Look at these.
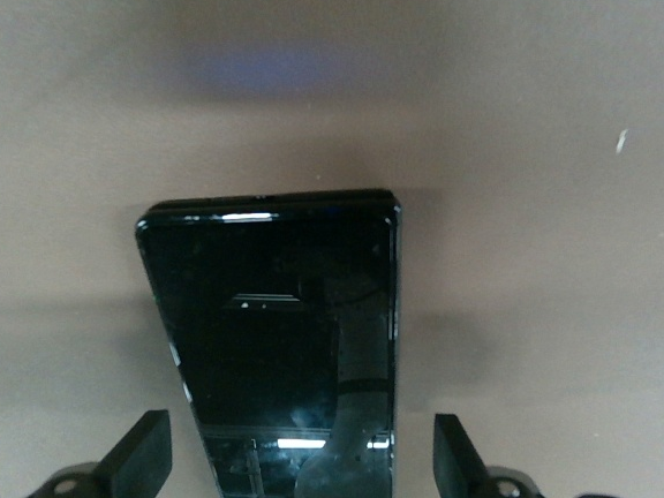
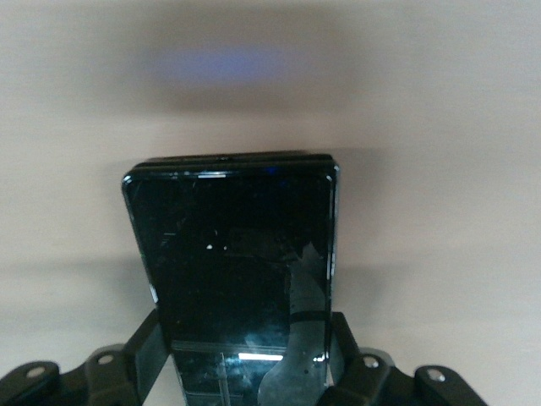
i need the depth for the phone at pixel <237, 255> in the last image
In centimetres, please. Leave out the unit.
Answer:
11.5
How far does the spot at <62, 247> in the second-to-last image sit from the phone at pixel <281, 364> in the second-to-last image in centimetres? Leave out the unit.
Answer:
7.3
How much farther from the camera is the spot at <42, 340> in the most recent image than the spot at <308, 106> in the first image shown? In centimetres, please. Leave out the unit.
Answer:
5.3
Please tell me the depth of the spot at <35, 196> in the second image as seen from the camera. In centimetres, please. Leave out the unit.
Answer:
12.4
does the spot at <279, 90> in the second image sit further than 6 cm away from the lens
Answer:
Yes.
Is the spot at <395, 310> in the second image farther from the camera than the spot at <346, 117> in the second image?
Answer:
Yes.
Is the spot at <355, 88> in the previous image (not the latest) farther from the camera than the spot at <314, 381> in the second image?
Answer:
No.
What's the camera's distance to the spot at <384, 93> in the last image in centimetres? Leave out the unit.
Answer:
10.6
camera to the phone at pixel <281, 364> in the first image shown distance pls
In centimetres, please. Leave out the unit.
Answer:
13.9
